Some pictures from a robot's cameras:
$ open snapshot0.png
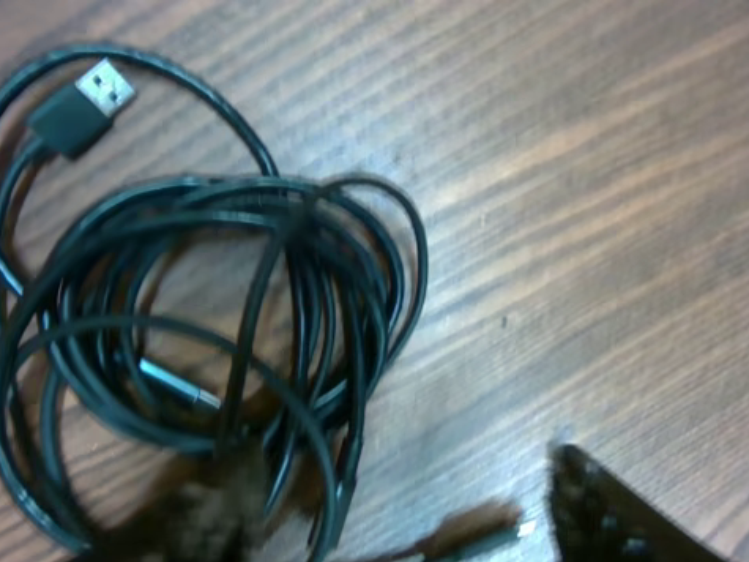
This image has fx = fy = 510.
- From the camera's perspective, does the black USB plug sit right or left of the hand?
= left
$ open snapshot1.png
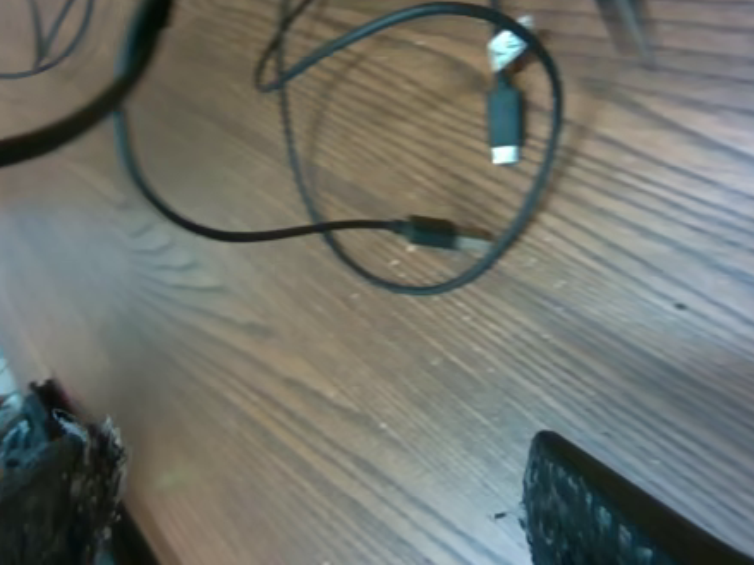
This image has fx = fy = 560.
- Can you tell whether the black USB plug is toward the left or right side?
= right
